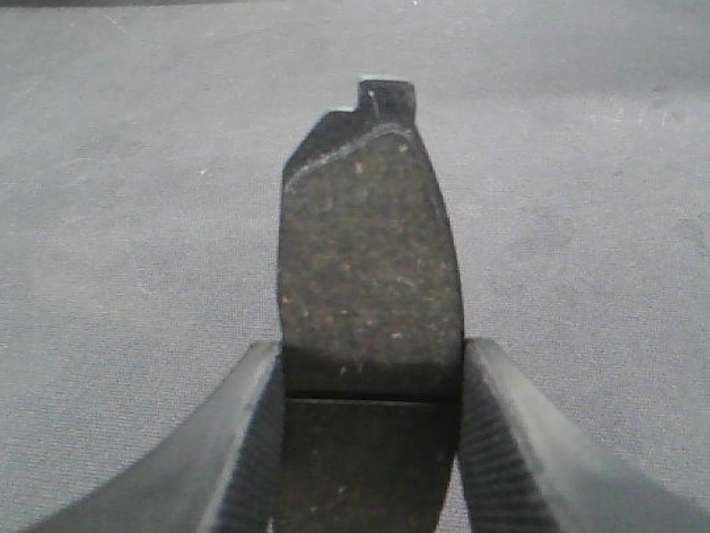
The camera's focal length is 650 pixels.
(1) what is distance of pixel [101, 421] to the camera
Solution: The estimated depth of pixel [101, 421] from the camera is 0.408 m.
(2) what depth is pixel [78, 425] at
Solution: Seen from the camera, pixel [78, 425] lies at a depth of 0.409 m.
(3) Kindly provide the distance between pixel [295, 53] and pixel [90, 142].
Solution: Going straight from pixel [295, 53] to pixel [90, 142] covers 0.257 m.
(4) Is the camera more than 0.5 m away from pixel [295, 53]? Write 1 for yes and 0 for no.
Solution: 1
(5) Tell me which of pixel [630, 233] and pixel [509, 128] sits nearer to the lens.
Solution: Between pixel [630, 233] and pixel [509, 128], the one more in the foreground is pixel [630, 233].
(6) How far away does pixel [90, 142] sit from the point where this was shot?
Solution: The range from the camera to pixel [90, 142] is 0.664 m.
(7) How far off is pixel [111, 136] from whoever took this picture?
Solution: The image puts pixel [111, 136] at a depth of 0.670 m.
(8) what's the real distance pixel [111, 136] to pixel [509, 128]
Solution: From pixel [111, 136] to pixel [509, 128] it is 0.402 m.
